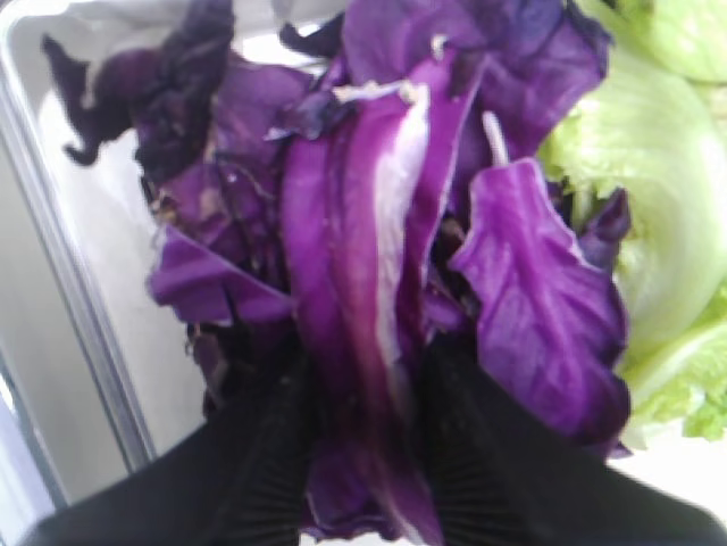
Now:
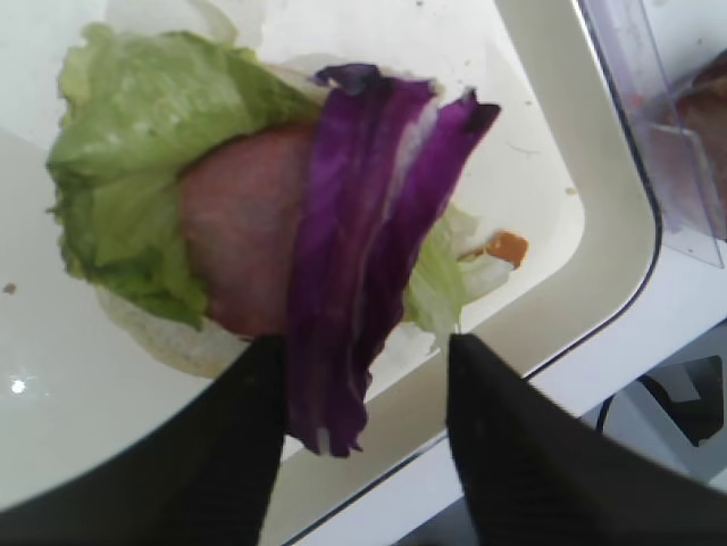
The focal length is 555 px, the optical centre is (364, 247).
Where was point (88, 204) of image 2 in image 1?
out of view
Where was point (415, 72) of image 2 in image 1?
out of view
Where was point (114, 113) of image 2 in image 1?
out of view
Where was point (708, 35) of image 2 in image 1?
out of view
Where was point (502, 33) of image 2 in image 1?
out of view
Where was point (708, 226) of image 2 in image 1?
out of view
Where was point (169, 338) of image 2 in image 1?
out of view
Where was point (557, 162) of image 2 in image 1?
out of view
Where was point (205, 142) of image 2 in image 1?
out of view
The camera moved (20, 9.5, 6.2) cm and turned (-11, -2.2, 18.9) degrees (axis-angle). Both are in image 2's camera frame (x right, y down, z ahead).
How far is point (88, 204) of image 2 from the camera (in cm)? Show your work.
Match in image 1: out of view, so can't triangulate
Depth ≈ 11.0 cm
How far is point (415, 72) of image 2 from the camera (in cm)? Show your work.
Match in image 1: out of view, so can't triangulate
Depth ≈ 16.2 cm
